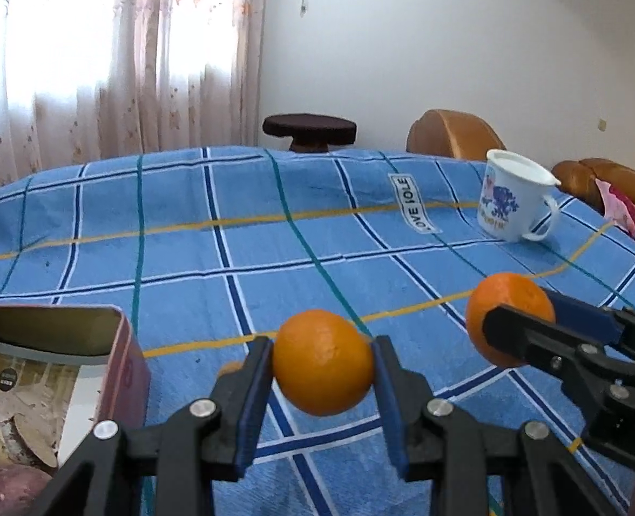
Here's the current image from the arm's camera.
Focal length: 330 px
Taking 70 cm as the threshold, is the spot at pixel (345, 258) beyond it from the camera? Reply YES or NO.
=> NO.
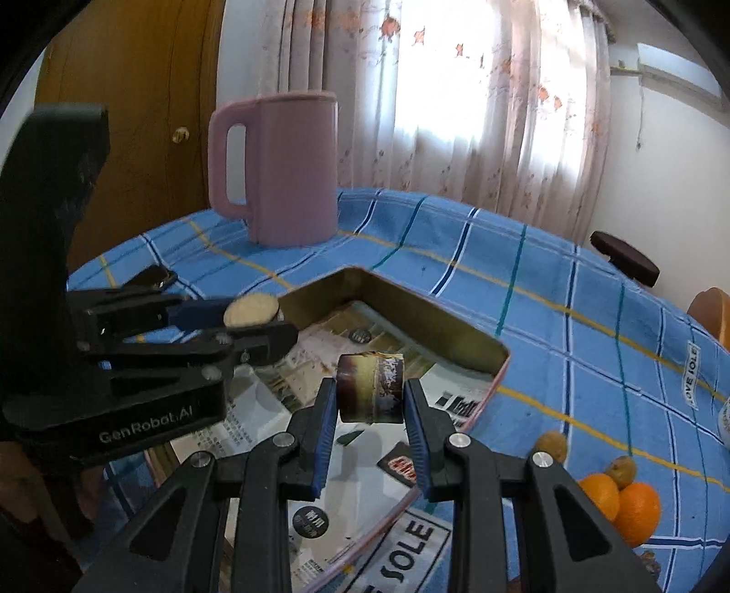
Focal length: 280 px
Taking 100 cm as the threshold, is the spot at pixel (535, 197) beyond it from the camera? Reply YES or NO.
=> YES.
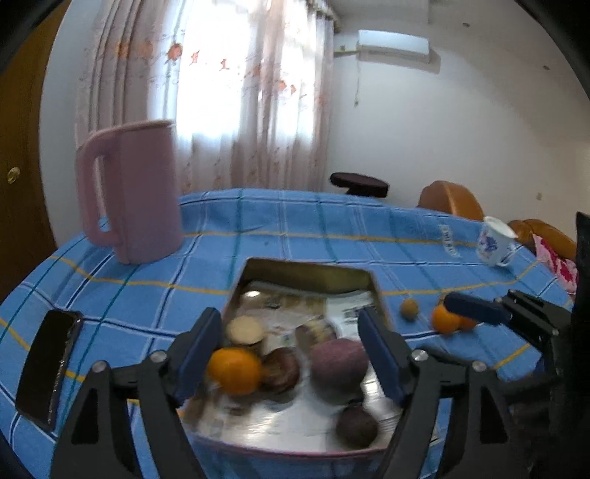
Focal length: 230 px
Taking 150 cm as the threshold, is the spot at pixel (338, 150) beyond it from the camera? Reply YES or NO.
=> YES.
